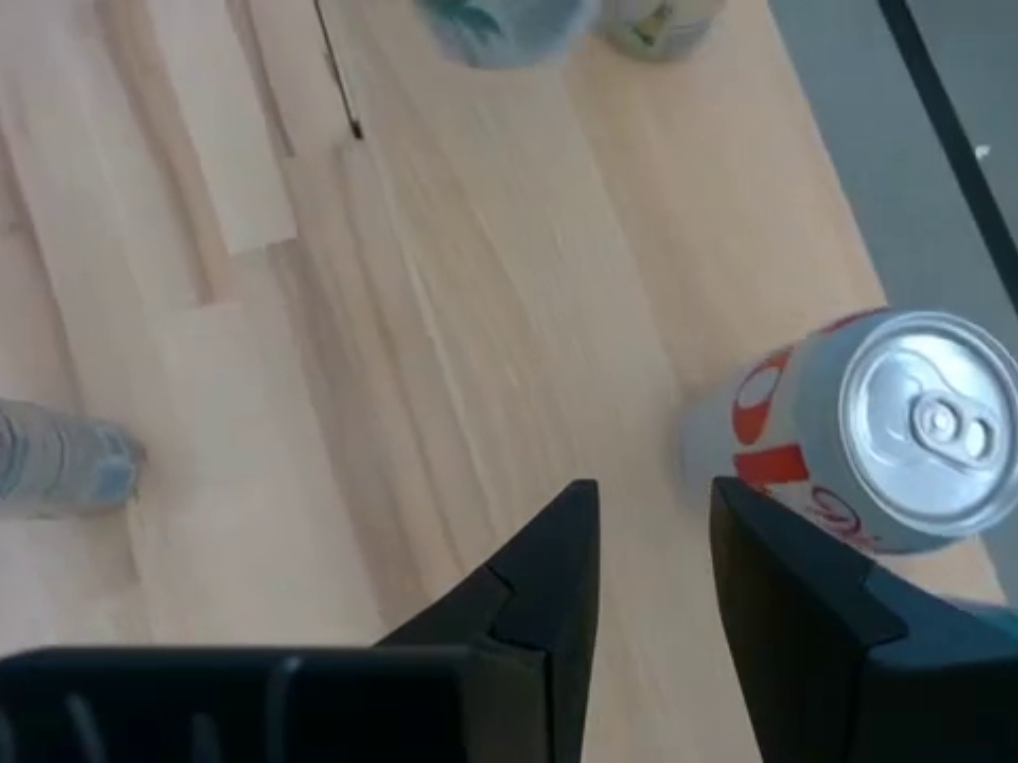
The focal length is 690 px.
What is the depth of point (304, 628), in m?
0.379
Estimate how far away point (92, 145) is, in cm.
39.9
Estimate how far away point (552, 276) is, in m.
0.284
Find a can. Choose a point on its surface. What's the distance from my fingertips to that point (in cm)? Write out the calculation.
Where the fingertips would meet: at (664, 504), depth ≈ 10.9 cm
Can: at (15, 454), depth ≈ 27.3 cm
Ahead = object depth - fingertip depth = 27.3 - 10.9 = 16.4 cm
Right of the fingertips ≈ -24.3 cm
Down from the fingertips ≈ 0.9 cm
Distance = sqrt(ahead^2 + right^2 + down^2) = sqrt(16.4^2 + (-24.3)^2 + 0.9^2) = 29.3 cm
